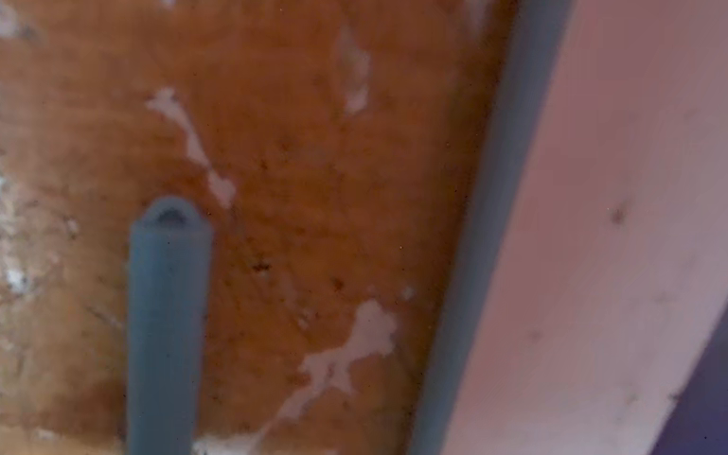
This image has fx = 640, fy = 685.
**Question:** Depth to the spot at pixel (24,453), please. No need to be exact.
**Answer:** 8 cm.

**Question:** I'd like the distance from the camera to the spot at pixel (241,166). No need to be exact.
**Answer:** 7 cm.

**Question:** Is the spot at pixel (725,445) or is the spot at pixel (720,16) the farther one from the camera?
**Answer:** The spot at pixel (725,445).

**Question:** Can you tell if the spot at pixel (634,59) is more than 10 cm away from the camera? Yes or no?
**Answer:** No.

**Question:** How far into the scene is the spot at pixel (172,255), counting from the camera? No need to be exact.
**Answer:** 7 cm.

